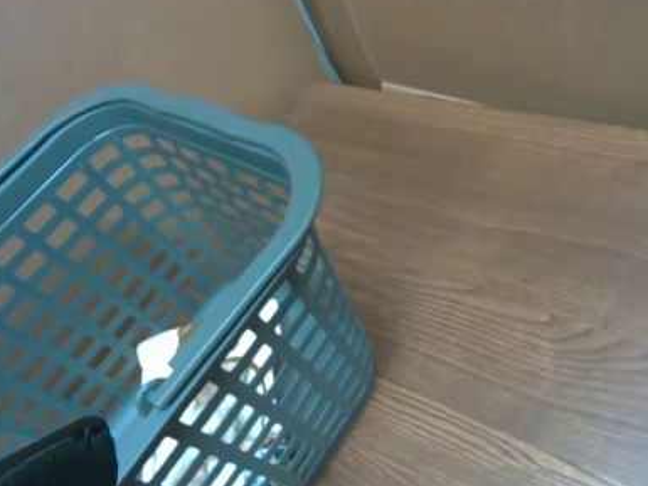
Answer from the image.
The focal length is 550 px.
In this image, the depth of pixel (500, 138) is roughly 65.5 cm.
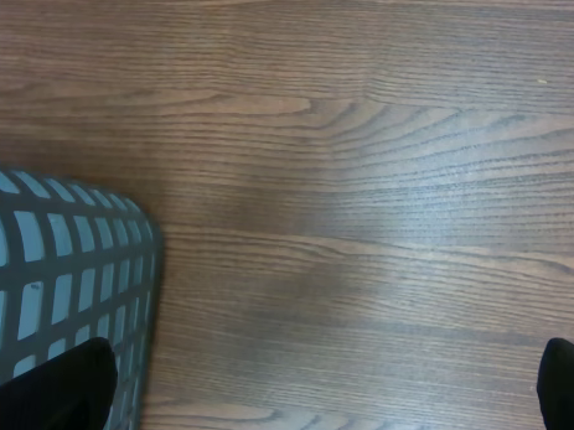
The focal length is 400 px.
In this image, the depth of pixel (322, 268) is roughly 36.0 cm.
